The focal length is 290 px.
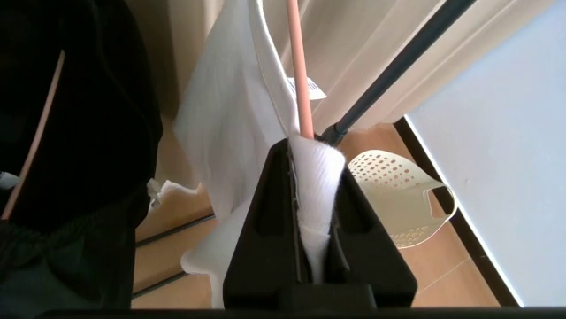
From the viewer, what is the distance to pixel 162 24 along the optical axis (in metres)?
0.402

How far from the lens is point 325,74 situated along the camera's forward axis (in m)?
0.725

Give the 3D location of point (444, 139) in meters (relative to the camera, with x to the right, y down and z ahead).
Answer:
(0.787, -0.097, 1.360)

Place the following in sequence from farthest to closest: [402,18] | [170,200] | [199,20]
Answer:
[170,200], [402,18], [199,20]

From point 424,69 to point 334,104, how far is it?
0.378m

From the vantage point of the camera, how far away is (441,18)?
25.8cm

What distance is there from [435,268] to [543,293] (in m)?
0.396

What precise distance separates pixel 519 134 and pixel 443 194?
1.487ft

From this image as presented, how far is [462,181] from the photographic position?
133.5cm

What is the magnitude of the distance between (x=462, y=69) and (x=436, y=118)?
0.902ft

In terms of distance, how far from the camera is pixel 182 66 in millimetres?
492

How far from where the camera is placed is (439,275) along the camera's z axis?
1.322 m

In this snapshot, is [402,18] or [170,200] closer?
[402,18]

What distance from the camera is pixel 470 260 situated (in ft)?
4.538

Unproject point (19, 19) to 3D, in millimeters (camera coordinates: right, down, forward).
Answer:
(-191, -102, 209)

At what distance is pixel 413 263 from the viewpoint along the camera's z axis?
1321 mm

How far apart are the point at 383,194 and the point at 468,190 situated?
0.414 meters

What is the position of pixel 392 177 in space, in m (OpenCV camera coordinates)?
(0.484, 0.077, 1.231)

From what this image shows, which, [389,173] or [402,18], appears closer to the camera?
[402,18]

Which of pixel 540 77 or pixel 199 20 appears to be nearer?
pixel 199 20

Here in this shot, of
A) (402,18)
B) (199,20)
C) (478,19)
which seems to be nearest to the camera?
(199,20)

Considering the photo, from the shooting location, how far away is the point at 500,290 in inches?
51.49

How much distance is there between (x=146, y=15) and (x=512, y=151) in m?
1.333
